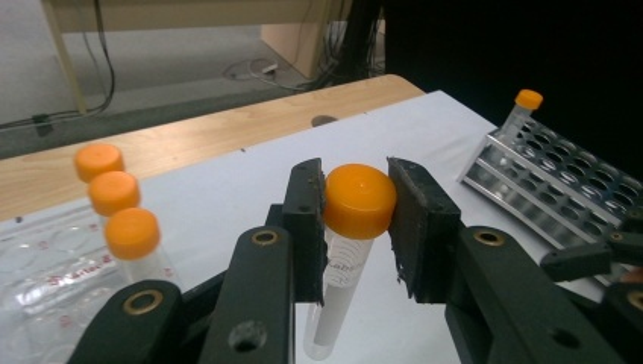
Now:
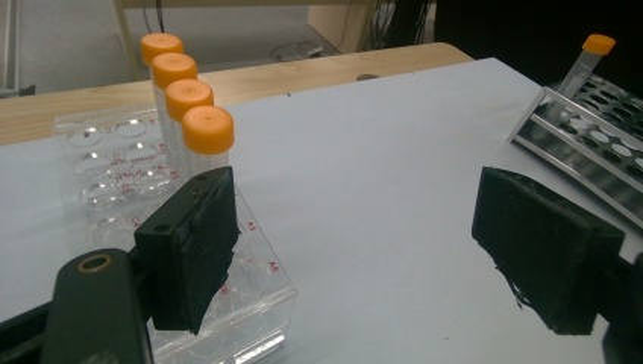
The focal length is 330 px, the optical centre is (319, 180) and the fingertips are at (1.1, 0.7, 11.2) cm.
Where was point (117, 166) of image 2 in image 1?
[53, 289]
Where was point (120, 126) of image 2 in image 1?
[57, 237]
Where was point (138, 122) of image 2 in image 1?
[78, 228]
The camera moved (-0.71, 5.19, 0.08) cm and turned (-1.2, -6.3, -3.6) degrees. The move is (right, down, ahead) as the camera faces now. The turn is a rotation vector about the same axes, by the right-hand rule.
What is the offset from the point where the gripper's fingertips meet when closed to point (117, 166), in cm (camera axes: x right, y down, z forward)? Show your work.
Match in image 1: (53, 289)
Lens distortion: small
Without the rotation = (53, 289) rotated by (1.2, 6.3, 3.6) degrees = (104, 259)
Disparity in y = 259 - 166 = 93 px
Pixels from centre = 259 - 180 = 79 px
Depth = (focal length * move down - pixels from centre * move ahead) / disparity = (330 * 5.19 - 79 * 0.08) / 93 = (1712.7 - 6.32) / 93 = 1706.38 / 93 = 18.3 cm
Right of the camera = (x - centre x) * depth / focal length = (117 - 319) * 18.3 / 330 = -11.2 cm
Down from the camera = (y - centre y) * depth / focal length = (166 - 180) * 18.3 / 330 = -0.8 cm
Offset = (right, down, depth) - fingertips = (-11.2, -0.8, 18.3) - (1.1, 0.7, 11.2) = (-12.3, -1.5, 7.1) cm
Between the fingers? no
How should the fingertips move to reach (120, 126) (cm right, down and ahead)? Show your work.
Match in image 1: (57, 237)
Lens distortion: small
Without the rotation = (57, 237) rotated by (1.2, 6.3, 3.6) degrees = (110, 212)
Disparity in y = 212 - 126 = 86 px
Pixels from centre = 212 - 180 = 32 px
Depth = (focal length * move down - pixels from centre * move ahead) / disparity = (330 * 5.19 - 32 * 0.08) / 86 = (1712.7 - 2.56) / 86 = 1710.14 / 86 = 19.9 cm
Right of the camera = (x - centre x) * depth / focal length = (120 - 319) * 19.9 / 330 = -12.0 cm
Down from the camera = (y - centre y) * depth / focal length = (126 - 180) * 19.9 / 330 = -3.3 cm
Offset = (right, down, depth) - fingertips = (-12.0, -3.3, 19.9) - (1.1, 0.7, 11.2) = (-13.1, -4.0, 8.7) cm
Between the fingers? no
